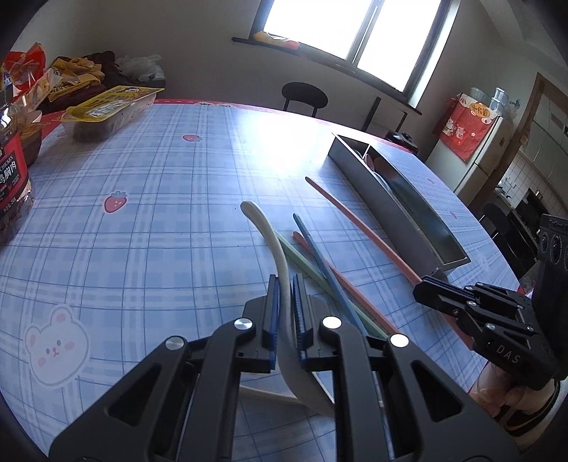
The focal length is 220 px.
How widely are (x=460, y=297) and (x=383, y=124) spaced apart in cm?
170.5

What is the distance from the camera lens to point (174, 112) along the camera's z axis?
1.095ft

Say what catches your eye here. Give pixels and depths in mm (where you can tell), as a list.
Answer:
- black stool (304, 96): 980 mm
- blue plaid cloth (142, 213): 162 mm
- food tray (110, 110)
- white spoon (273, 245)

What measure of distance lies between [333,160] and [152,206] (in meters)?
0.292

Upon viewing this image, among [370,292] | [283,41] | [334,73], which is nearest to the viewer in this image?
[370,292]

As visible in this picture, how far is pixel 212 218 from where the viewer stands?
18.5 centimetres

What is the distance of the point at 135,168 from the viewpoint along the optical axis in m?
0.198

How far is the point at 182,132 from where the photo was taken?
28.4 centimetres

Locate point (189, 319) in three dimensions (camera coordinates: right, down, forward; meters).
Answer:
(-0.059, 0.057, 0.119)

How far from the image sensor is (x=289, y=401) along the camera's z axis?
0.328ft

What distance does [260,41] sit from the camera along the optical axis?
826mm

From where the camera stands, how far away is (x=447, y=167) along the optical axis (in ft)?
4.777

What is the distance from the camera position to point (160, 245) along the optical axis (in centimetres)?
14.9

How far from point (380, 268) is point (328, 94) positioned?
132.5cm

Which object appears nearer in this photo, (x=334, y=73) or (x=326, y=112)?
(x=334, y=73)

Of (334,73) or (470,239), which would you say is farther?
(334,73)

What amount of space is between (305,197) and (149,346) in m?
0.213

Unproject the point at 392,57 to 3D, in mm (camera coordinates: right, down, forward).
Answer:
(836, -1314, 1144)
